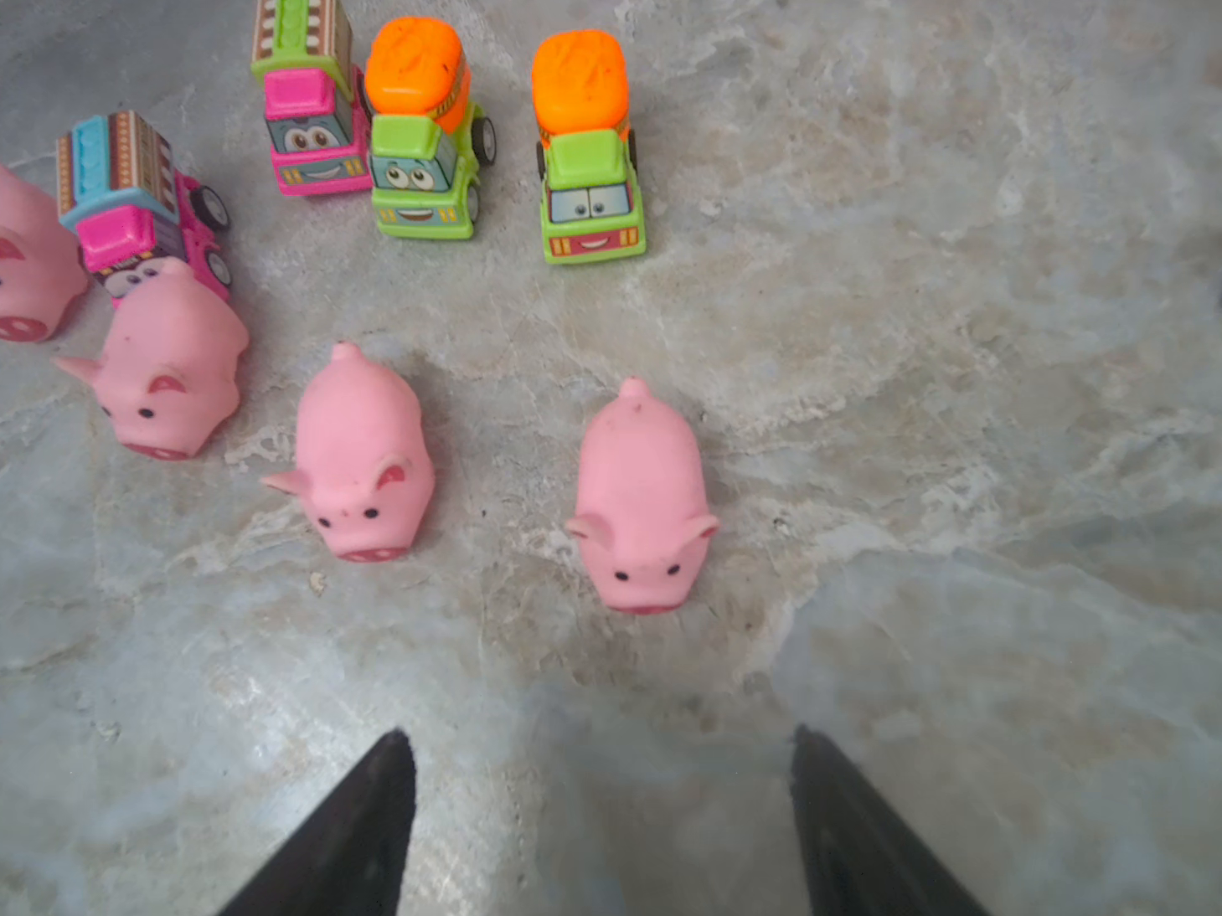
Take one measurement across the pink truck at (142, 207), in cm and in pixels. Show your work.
True size ≈ 4.6 cm
Edge pixels: (137, 115), (147, 278)
Size in the image = √((147 - 137)² + (278 - 115)²) = 163 px
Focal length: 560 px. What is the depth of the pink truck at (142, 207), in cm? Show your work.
Depth = focal length × true size / size in the image = 560 × 4.6 / 163 = 15.8 cm
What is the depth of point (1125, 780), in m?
0.12
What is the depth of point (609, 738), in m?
0.13
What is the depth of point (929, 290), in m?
0.16
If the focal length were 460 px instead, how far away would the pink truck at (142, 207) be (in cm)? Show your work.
Depth = focal length × true size / size in the image = 460 × 4.6 / 163 = 13.0 cm
